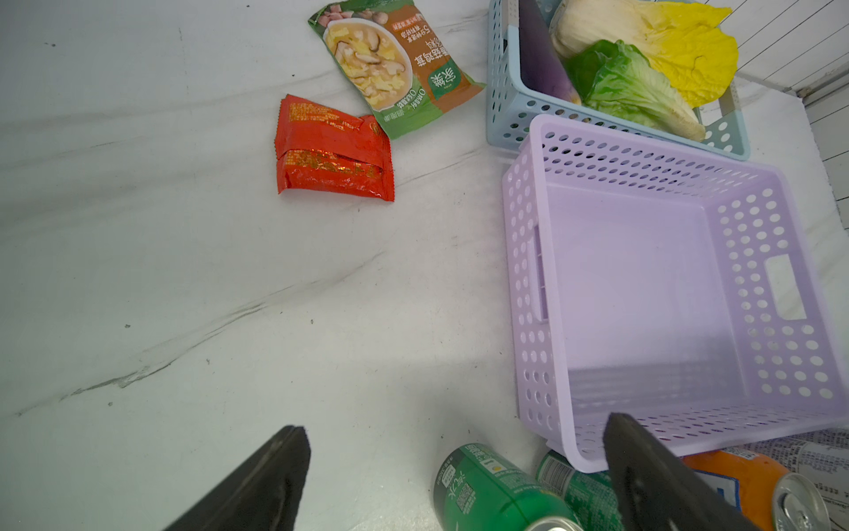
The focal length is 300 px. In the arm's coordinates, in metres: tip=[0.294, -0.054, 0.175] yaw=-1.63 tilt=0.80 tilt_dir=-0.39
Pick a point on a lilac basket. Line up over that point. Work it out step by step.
Lilac basket: at (670, 319)
Where the gripper would land: (373, 386)
Gap right in the picture ≈ 0.341 m
Gap up in the picture ≈ 0.059 m
Picture right, in the arm's axes = (cos(yaw), sin(yaw)) = (cos(-1.63), sin(-1.63)) = (-0.059, -0.998)
Picture up, in the arm's axes = (-sin(yaw), cos(yaw)) = (0.998, -0.059)
Move = gap right · picture right + gap up · picture up = 0.341 · (-0.059, -0.998) + 0.059 · (0.998, -0.059) = (0.039, -0.344) m
Goal = tip + move = (0.294, -0.054) + (0.039, -0.344) = (0.333, -0.398) m
Distance to move = √(0.039² + (-0.344)²) = 0.346 m
Lined up before moving (within 0.02 m)? 0.346 ≥ 0.02, so no
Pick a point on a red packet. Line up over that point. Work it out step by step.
Red packet: at (334, 155)
Where the gripper would land: (373, 386)
Gap right in the picture ≈ -0.044 m
Gap up in the picture ≈ 0.176 m
Picture right, in the arm's axes = (cos(yaw), sin(yaw)) = (cos(-1.63), sin(-1.63)) = (-0.059, -0.998)
Picture up, in the arm's axes = (-sin(yaw), cos(yaw)) = (0.998, -0.059)
Move = gap right · picture right + gap up · picture up = -0.044 · (-0.059, -0.998) + 0.176 · (0.998, -0.059) = (0.178, 0.034) m
Goal = tip + move = (0.294, -0.054) + (0.178, 0.034) = (0.472, -0.020) m
Distance to move = √(0.178² + 0.034²) = 0.181 m
Lined up before moving (within 0.02 m)? 0.181 ≥ 0.02, so no
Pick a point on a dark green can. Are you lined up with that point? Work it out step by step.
Dark green can: at (487, 496)
Where the gripper would land: (373, 386)
Gap right in the picture ≈ 0.060 m
Gap up in the picture ≈ -0.053 m
Picture right, in the arm's axes = (cos(yaw), sin(yaw)) = (cos(-1.63), sin(-1.63)) = (-0.059, -0.998)
Picture up, in the arm's axes = (-sin(yaw), cos(yaw)) = (0.998, -0.059)
Move = gap right · picture right + gap up · picture up = 0.060 · (-0.059, -0.998) + (-0.053) · (0.998, -0.059) = (-0.056, -0.057) m
Goal = tip + move = (0.294, -0.054) + (-0.056, -0.057) = (0.238, -0.111) m
Distance to move = √((-0.056)² + (-0.057)²) = 0.080 m
Lined up (within 0.02 m)? 0.080 ≥ 0.02, so no
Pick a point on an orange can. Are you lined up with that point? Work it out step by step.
Orange can: at (776, 498)
Where the gripper would land: (373, 386)
Gap right in the picture ≈ 0.244 m
Gap up in the picture ≈ -0.063 m
Picture right, in the arm's axes = (cos(yaw), sin(yaw)) = (cos(-1.63), sin(-1.63)) = (-0.059, -0.998)
Picture up, in the arm's axes = (-sin(yaw), cos(yaw)) = (0.998, -0.059)
Move = gap right · picture right + gap up · picture up = 0.244 · (-0.059, -0.998) + (-0.063) · (0.998, -0.059) = (-0.077, -0.240) m
Goal = tip + move = (0.294, -0.054) + (-0.077, -0.240) = (0.217, -0.294) m
Distance to move = √((-0.077)² + (-0.240)²) = 0.252 m
Lined up (within 0.02 m)? 0.252 ≥ 0.02, so no
